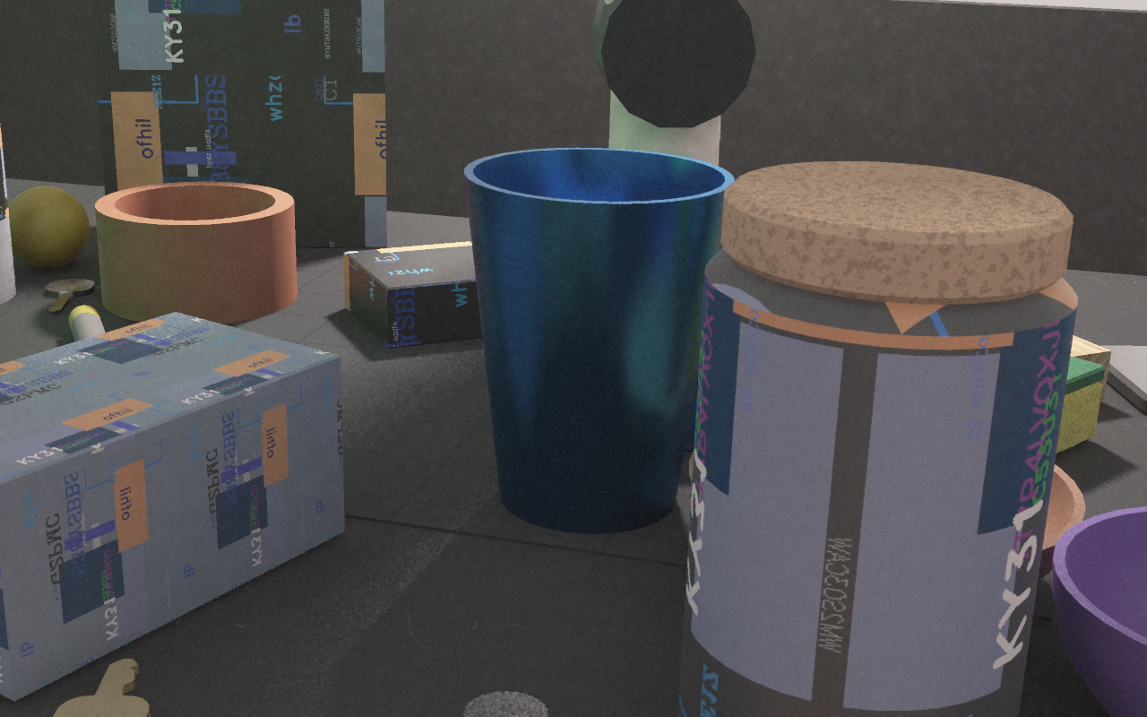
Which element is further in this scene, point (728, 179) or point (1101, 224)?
point (1101, 224)

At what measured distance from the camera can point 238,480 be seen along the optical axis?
441mm

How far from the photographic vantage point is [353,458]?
1.799 ft

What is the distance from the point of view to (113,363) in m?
0.454

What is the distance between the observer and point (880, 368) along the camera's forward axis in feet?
0.985

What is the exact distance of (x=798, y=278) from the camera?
0.306 meters

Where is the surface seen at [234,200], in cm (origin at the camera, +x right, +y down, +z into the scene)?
(-17.3, -8.1, 75.8)

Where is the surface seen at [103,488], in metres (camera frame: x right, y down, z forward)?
(-0.126, 0.035, 0.397)

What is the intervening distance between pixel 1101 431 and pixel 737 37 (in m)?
0.270

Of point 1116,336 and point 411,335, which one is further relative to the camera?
point 1116,336

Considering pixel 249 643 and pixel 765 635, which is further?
pixel 249 643

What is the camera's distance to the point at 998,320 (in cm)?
30.2

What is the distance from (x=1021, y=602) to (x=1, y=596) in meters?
0.249

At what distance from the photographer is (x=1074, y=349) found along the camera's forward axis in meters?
0.626

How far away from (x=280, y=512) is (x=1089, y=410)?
315mm

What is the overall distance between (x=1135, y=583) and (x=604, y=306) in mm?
174

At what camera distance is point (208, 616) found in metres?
0.436
